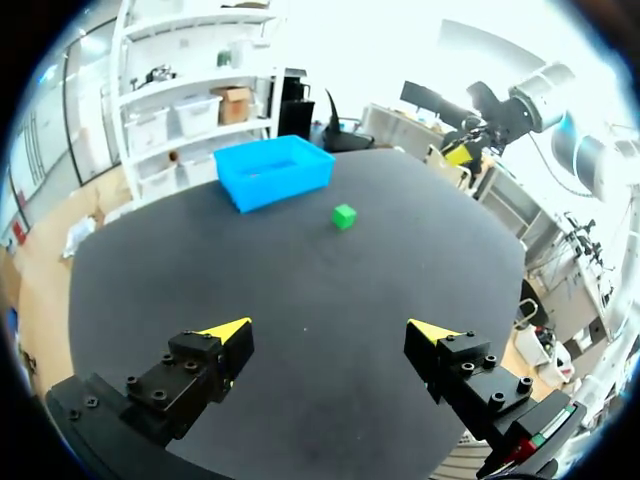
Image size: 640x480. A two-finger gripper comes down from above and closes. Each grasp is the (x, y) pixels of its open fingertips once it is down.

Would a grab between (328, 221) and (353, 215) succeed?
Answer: Yes

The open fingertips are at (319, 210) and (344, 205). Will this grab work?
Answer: No

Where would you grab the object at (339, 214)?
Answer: [[331, 211], [346, 231]]

